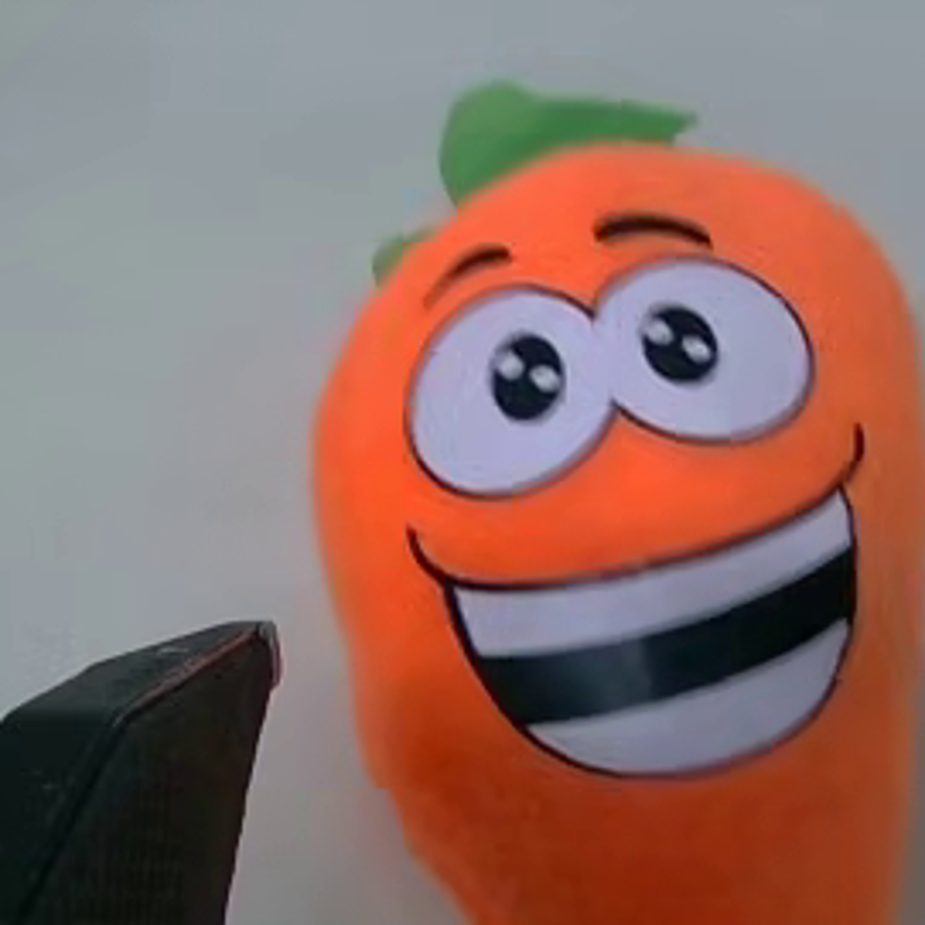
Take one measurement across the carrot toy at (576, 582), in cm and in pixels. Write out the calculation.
Physical size ~ 5.8 cm
Edges: (324, 557), (922, 617)
Size in pixels = sqrt((922 - 324)**2 + (617 - 557)**2) = 601 px
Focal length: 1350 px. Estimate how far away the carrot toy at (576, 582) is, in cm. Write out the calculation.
Depth = focal length * physical size / size in pixels = 1350 * 5.8 / 601 = 13.0 cm
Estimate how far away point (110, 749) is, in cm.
7.3
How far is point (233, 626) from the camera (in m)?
0.101
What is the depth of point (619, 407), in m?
0.124
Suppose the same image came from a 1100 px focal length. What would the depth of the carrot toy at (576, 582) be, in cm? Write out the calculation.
Depth = focal length * physical size / size in pixels = 1100 * 5.8 / 601 = 10.6 cm
